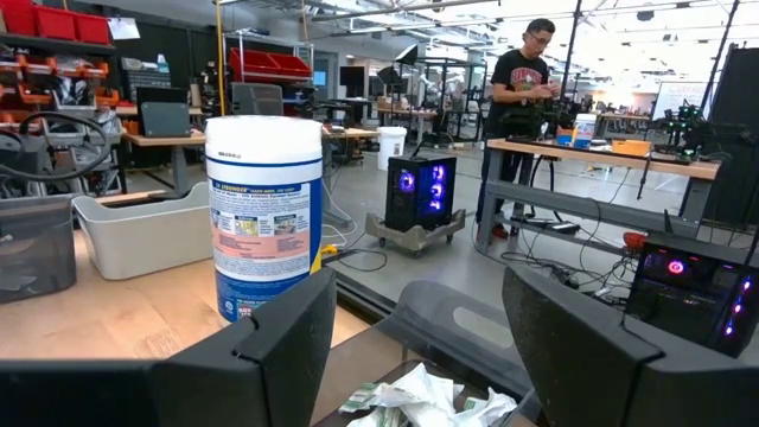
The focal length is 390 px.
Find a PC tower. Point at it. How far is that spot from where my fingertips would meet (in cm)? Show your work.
Where the fingertips would meet: pixel (417, 281), depth: about 10.9 cm
PC tower: pixel (420, 176), depth: about 234.2 cm
Forward = object depth - fingertip depth = 234.2 - 10.9 = 223.3 cm
Right of the fingertips: about 23.3 cm
Down from the fingertips: about -25.4 cm
Distance = sqrt(forward^2 + right^2 + down^2) = sqrt(223.3^2 + 23.3^2 + (-25.4)^2) = 225.9 cm
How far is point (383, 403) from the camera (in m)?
0.284
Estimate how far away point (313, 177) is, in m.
0.368
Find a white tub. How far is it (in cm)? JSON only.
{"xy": [146, 239], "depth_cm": 49.1}
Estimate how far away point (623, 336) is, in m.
0.066
